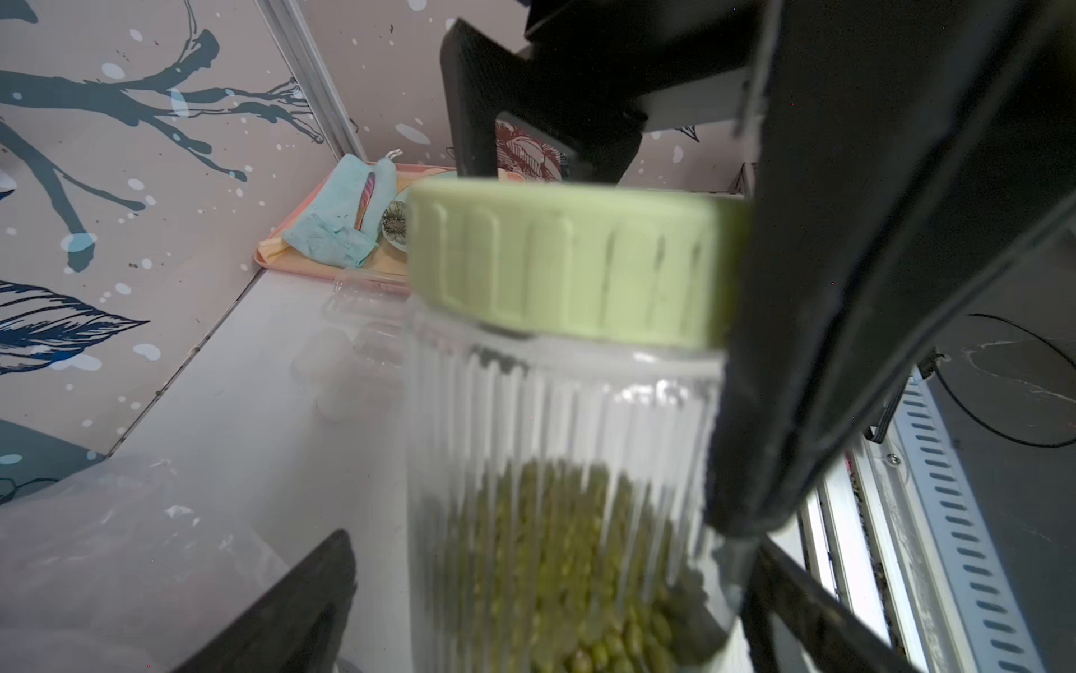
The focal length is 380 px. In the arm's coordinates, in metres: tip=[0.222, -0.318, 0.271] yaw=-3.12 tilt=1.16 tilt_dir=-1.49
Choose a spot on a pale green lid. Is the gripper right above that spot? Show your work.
Pale green lid: at (571, 257)
Where the gripper would land: (575, 625)
Error right in the picture: about 0.013 m
Error up in the picture: about 0.013 m
Picture right, in the arm's axes = (cos(yaw), sin(yaw)) = (cos(-3.12), sin(-3.12)) = (-1.000, -0.022)
Picture up, in the arm's axes = (-sin(yaw), cos(yaw)) = (0.022, -1.000)
Move = error right * picture right + error up * picture up = 0.013 * (-1.000, -0.022) + 0.013 * (0.022, -1.000) = (-0.013, -0.013) m
Target = tip + move = (0.222, -0.318) + (-0.013, -0.013) = (0.209, -0.331) m
Distance to move = sqrt((-0.013)^2 + (-0.013)^2) = 0.018 m
Lined up (within 0.02 m)? 0.018 < 0.02, so yes
